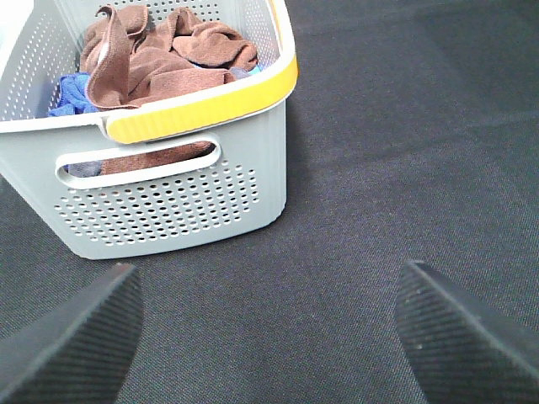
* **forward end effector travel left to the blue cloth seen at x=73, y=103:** 38.2 centimeters
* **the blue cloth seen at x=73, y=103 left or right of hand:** left
